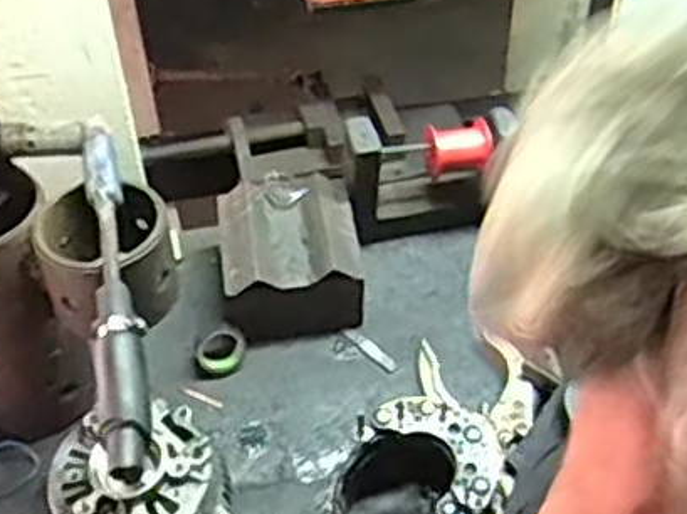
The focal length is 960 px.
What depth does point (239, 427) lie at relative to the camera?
83.5 centimetres

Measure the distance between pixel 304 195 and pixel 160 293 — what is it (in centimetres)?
23.4

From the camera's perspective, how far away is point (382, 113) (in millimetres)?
1251

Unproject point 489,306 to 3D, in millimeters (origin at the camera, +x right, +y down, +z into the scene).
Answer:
(39, 13, 256)

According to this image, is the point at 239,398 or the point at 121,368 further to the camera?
the point at 239,398

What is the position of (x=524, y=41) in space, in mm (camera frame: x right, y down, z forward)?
(282, -335, 1453)

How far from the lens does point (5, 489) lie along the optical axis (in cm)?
80.7

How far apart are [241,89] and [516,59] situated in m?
0.45

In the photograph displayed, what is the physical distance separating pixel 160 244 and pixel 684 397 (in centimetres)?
50.1

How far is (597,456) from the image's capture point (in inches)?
12.11

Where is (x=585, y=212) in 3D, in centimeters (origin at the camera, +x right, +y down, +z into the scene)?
(6.2, -1.1, 24.3)

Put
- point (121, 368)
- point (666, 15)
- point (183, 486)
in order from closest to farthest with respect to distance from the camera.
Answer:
point (121, 368), point (183, 486), point (666, 15)

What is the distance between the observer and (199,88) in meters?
1.54

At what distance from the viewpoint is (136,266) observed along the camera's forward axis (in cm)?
67.1

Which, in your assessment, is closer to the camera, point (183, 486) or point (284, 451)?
point (183, 486)

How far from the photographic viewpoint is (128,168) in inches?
40.65

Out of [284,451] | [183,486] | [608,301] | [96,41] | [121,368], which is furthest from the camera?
[96,41]

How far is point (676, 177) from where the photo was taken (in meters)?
0.26

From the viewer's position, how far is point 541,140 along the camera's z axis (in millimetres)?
254

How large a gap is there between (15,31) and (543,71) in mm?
839

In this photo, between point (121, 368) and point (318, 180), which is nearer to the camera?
point (121, 368)

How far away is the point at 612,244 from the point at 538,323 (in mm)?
28

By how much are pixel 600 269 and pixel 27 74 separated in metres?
0.82
